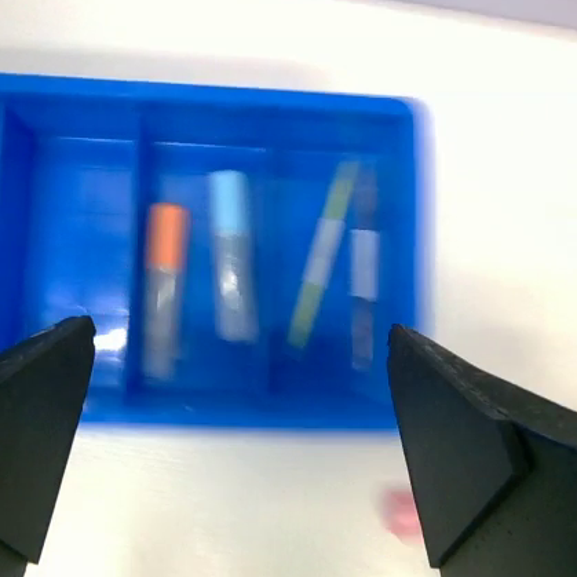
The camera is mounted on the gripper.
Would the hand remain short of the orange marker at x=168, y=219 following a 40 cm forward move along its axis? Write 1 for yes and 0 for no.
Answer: 0
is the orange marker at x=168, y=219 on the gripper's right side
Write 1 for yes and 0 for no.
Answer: 0
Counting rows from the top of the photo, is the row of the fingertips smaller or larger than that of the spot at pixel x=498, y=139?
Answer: larger
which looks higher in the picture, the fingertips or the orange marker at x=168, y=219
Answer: the orange marker at x=168, y=219
